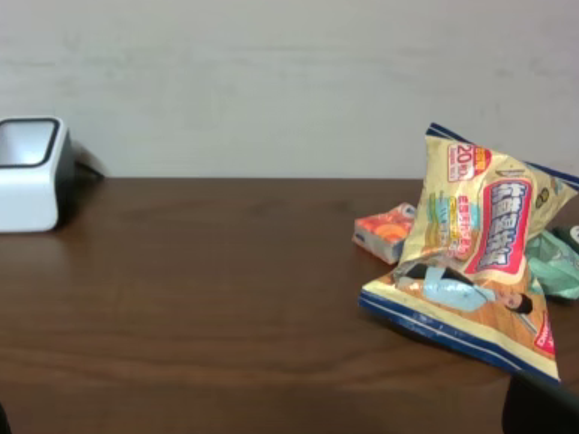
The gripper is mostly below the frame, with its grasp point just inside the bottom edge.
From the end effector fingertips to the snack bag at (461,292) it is 0.272 meters.
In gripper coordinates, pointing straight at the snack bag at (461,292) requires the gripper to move down.
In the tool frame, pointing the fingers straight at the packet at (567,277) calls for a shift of 0.253 meters right and 0.104 meters down.
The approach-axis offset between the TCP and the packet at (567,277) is 0.265 meters.
